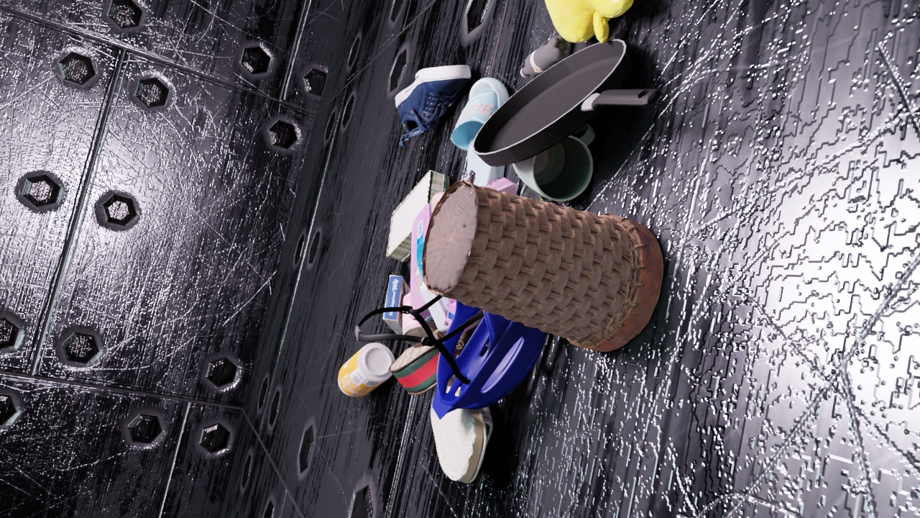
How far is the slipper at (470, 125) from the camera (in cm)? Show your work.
Edge pixels: (485, 77), (479, 186)
True span parallel to the image plane ≈ 18.2 cm
Span in pixels = √((485 - 479)² + (186 - 77)²) = 109 px
Focal length ≈ 660 px
Depth = focal length × true span / span in pixels = 660 × 18.2 / 109 = 110.2 cm
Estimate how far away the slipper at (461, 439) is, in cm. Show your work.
Edge pixels: (461, 408), (461, 482)
True span parallel to the image plane ≈ 10.5 cm
Span in pixels = 482 - 408 = 74 px
Depth = focal length × true span / span in pixels = 660 × 10.5 / 74 = 93.6 cm
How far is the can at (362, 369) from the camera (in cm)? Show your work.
Edge pixels: (339, 389), (391, 351)
True span parallel to the image plane ≈ 13.0 cm
Span in pixels = √((391 - 339)² + (389 - 351)²) = 64 px
Depth = focal length × true span / span in pixels = 660 × 13.0 / 64 = 134.1 cm
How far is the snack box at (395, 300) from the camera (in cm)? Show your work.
Edge pixels: (400, 275), (392, 331)
True span parallel to the image plane ≈ 10.4 cm
Span in pixels = √((400 - 392)² + (331 - 275)²) = 57 px
Depth = focal length × true span / span in pixels = 660 × 10.4 / 57 = 120.4 cm
